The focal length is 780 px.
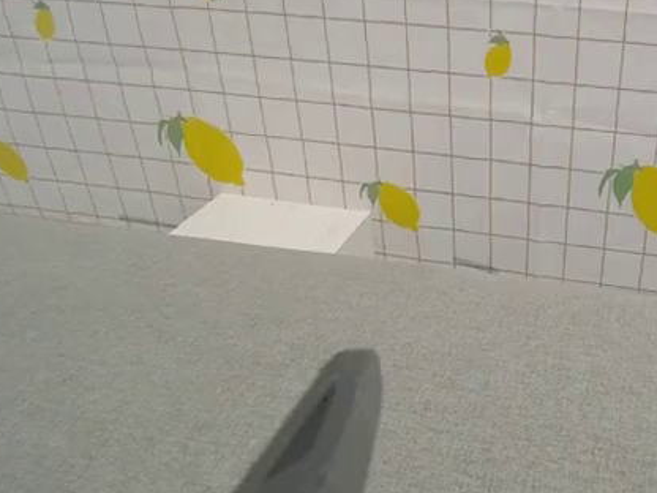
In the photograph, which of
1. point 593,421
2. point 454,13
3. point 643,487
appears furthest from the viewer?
point 454,13

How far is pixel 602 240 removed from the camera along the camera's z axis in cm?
91.1

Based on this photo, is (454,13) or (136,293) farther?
(454,13)

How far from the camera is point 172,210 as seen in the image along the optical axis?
115.6 cm

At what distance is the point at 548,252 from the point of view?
3.113 ft

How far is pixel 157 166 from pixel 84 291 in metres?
0.69

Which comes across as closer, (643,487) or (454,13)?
(643,487)

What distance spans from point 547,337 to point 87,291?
25.4 centimetres

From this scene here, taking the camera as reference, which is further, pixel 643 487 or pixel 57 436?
pixel 57 436

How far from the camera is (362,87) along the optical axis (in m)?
0.95

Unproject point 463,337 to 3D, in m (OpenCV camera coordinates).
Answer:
(0.069, 0.046, 0.391)

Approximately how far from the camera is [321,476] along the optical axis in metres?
0.09

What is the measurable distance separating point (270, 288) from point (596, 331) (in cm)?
18.3

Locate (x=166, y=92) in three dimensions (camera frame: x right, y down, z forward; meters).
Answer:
(-0.194, -0.193, 1.076)

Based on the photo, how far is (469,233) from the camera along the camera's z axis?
98.3 centimetres

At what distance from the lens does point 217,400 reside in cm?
36.2

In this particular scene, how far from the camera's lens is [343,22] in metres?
0.93

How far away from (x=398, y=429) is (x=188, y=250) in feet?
0.73

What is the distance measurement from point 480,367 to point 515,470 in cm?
7.3

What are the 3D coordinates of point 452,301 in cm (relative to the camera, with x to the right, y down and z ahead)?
(6.9, 3.0, 42.8)

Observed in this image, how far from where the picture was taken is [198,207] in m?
1.15

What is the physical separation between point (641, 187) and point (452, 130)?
0.767 feet

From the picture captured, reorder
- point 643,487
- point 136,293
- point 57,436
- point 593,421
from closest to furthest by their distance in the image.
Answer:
point 643,487, point 593,421, point 57,436, point 136,293
